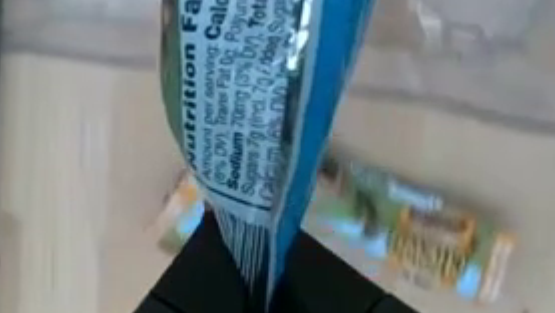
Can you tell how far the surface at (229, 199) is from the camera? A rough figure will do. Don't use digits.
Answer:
Ninety-two millimetres
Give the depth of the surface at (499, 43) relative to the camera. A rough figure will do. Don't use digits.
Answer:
Two hundred ninety millimetres
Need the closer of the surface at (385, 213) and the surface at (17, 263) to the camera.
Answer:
The surface at (385, 213)
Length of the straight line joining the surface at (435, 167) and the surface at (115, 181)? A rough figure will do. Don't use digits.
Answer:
One hundred fifty-seven millimetres
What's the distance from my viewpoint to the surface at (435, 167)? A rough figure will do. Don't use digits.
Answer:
Three hundred six millimetres
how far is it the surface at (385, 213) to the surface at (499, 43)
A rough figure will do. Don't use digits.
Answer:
Eighty-seven millimetres
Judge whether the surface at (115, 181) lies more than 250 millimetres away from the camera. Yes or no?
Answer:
Yes
